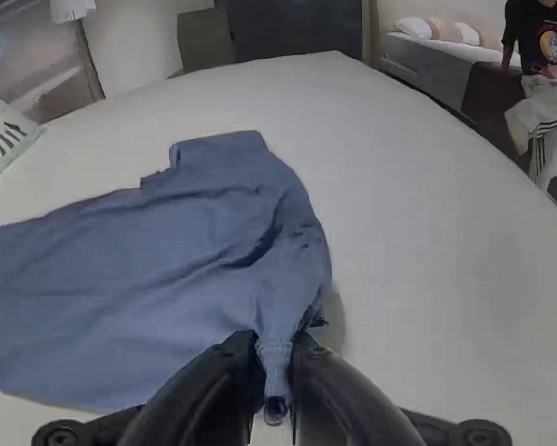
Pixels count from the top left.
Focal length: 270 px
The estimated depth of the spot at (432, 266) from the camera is 23.4 cm.
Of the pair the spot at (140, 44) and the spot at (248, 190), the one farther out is the spot at (140, 44).
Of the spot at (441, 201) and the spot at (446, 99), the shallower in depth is the spot at (441, 201).
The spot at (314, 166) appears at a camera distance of 37.2 cm.
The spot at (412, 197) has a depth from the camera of 30.6 cm.
